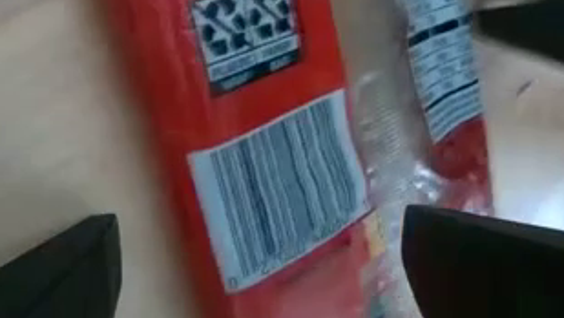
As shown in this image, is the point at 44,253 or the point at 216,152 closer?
the point at 44,253

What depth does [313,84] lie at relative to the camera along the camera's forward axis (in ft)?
0.405

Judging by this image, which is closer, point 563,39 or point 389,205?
point 389,205

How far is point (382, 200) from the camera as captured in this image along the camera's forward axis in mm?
143

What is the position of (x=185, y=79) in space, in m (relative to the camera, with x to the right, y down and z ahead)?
(-0.017, -0.014, 0.103)

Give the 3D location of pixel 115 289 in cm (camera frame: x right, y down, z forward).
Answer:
(-3.0, 2.3, 10.3)

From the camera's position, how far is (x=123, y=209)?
10.3 cm

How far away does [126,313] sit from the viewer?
0.106 m

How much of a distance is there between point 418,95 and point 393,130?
0.047ft

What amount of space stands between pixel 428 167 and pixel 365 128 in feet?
0.091

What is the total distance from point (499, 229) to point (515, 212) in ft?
0.422

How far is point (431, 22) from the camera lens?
0.512ft

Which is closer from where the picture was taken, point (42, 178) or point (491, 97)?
point (42, 178)

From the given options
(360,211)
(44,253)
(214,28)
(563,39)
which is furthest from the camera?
(563,39)

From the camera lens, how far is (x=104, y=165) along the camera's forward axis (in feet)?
0.328

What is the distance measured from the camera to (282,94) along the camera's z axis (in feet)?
0.386

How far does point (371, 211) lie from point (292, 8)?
0.051m

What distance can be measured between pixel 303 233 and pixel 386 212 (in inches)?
1.11

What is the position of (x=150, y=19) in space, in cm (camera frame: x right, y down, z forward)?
(-2.3, -2.4, 9.8)

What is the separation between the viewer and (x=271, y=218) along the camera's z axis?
11.8 centimetres

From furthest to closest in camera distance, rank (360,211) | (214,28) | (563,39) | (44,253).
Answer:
1. (563,39)
2. (360,211)
3. (214,28)
4. (44,253)

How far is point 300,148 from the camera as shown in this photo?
0.122 m

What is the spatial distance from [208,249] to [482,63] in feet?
0.384
